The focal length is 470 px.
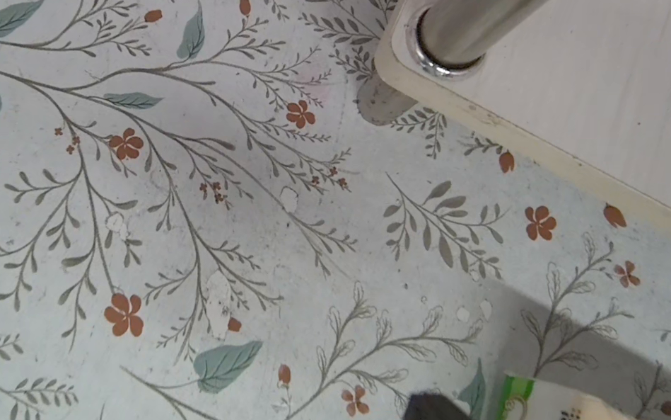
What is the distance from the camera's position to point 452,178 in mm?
262

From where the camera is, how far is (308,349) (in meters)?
0.23

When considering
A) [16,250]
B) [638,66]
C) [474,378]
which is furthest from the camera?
[474,378]

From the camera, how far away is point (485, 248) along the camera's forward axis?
0.857 feet

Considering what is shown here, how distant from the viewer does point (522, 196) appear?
27.2 cm

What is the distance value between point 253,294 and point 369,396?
2.56 inches

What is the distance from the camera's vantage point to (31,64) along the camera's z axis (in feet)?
0.66

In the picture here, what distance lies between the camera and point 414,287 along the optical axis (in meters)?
0.25

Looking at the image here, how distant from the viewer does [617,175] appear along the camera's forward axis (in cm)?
20.7

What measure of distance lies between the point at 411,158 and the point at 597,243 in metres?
0.10

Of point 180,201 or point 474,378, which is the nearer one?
point 180,201

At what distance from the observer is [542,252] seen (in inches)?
10.63

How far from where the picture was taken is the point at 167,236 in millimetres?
213

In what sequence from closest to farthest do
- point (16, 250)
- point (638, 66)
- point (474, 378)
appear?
1. point (16, 250)
2. point (638, 66)
3. point (474, 378)

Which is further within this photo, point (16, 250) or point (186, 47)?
point (186, 47)

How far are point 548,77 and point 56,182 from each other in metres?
0.21

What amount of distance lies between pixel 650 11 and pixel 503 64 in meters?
0.07

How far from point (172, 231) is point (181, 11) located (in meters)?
0.11

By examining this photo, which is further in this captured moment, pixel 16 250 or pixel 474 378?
pixel 474 378

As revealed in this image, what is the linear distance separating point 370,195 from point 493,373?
0.09 metres

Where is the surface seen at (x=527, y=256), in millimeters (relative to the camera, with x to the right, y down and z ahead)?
(87, 19, 267)

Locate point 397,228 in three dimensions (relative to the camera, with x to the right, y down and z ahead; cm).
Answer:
(2.6, 0.7, 24.9)

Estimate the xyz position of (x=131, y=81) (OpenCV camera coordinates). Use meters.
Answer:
(-0.102, -0.060, 0.217)
